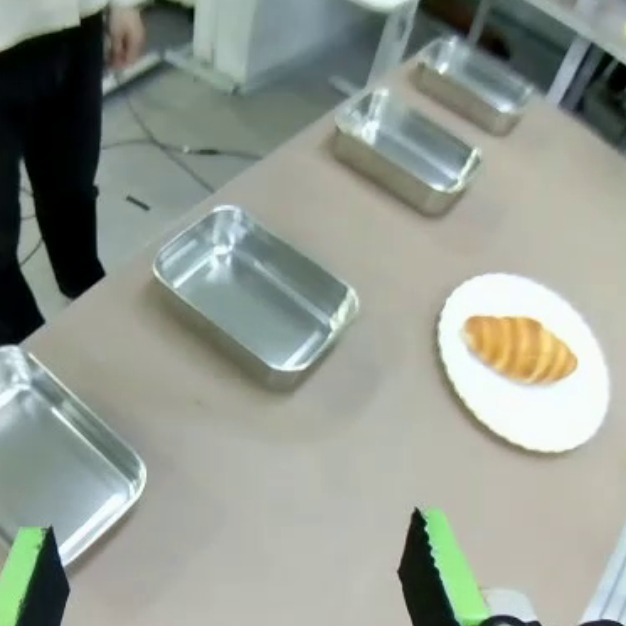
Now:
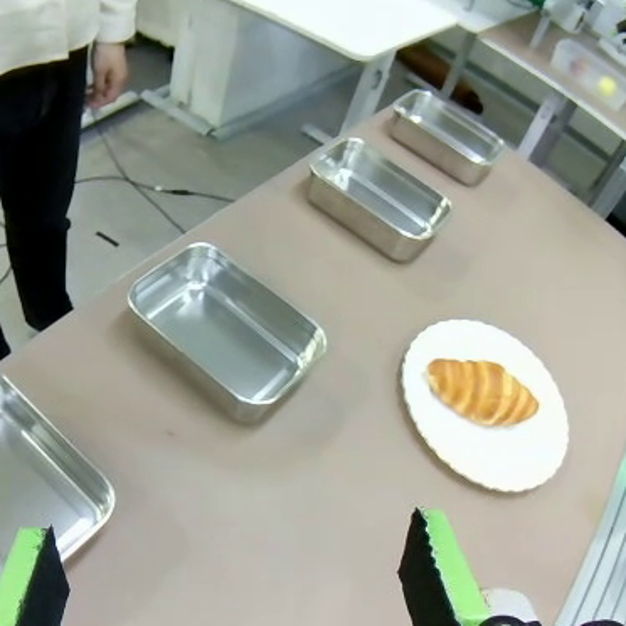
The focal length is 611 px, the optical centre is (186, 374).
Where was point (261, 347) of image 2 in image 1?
[293, 310]
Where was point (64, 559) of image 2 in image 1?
[98, 536]
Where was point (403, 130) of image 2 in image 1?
[428, 81]
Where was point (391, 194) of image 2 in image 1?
[420, 146]
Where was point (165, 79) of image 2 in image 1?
[187, 39]
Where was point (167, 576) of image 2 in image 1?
[203, 549]
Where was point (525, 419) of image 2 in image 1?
[565, 376]
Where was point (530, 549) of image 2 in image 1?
[572, 511]
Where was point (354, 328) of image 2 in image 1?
[387, 287]
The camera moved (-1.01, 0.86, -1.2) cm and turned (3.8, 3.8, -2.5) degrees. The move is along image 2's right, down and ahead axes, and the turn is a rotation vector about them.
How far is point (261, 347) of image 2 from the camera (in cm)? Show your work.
Same point in image 1: (293, 310)
Lens distortion: small
Without the rotation = (293, 310) rotated by (-3.8, -3.8, 2.5) degrees = (253, 355)
Parallax in x = 253 − 261 = -8 px, too small to triangulate
Estimated depth ≈ 63.3 cm
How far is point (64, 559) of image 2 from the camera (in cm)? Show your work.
Same point in image 1: (98, 536)
Lens distortion: too large to triangulate
Estimated depth ≈ 48.8 cm
